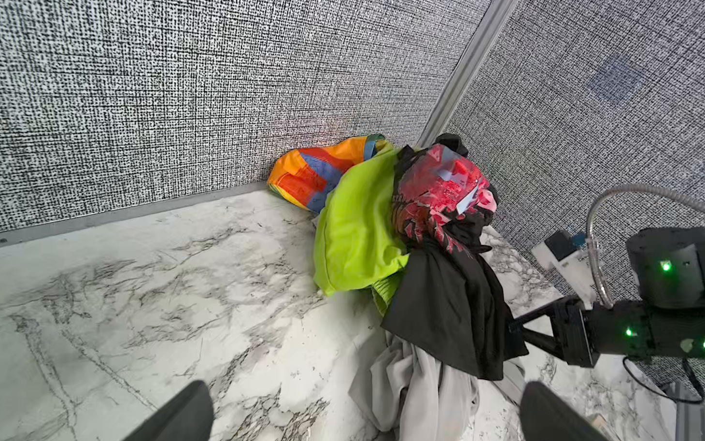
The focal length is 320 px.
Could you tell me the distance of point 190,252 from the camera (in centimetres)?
42.7

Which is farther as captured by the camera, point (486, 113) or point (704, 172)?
point (486, 113)

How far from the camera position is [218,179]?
536 mm

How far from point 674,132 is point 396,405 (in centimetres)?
66.6

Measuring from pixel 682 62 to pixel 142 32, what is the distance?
817 mm

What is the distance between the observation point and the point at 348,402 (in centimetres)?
37.5

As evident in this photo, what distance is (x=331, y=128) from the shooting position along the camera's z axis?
2.106 ft

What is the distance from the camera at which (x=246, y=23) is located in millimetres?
415

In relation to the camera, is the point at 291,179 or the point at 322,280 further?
the point at 291,179

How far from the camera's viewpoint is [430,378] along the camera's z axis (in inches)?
13.28

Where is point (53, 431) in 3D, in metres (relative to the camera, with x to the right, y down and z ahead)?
(-0.244, 0.160, 0.277)

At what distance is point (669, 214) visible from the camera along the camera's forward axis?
590 mm

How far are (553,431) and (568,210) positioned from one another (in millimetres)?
770

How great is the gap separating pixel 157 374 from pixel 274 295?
0.145 m

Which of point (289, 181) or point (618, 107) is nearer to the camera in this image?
point (289, 181)

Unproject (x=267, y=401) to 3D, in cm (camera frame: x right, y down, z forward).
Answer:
(-8.8, 17.7, 34.7)

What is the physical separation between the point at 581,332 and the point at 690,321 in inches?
3.65

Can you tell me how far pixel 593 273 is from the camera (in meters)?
0.361

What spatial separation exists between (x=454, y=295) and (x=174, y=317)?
1.064 ft

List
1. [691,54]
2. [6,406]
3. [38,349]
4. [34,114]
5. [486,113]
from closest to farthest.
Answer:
[6,406], [38,349], [34,114], [691,54], [486,113]

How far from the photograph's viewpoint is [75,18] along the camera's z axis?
0.316 meters

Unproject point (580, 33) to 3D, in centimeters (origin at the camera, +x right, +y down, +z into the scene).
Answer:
(45.0, -34.5, 61.4)

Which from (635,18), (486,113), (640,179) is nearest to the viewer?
(635,18)
